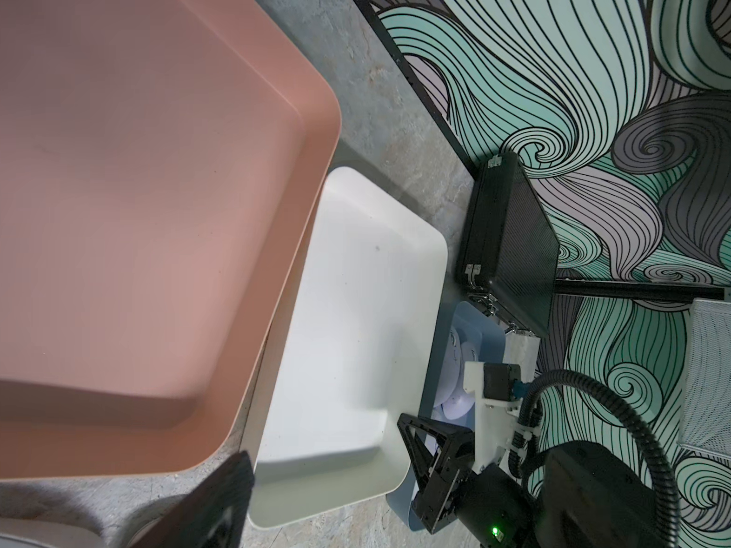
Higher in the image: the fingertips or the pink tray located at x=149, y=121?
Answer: the pink tray located at x=149, y=121
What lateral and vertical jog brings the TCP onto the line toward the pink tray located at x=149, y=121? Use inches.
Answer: left: 6.0 inches; up: 3.4 inches
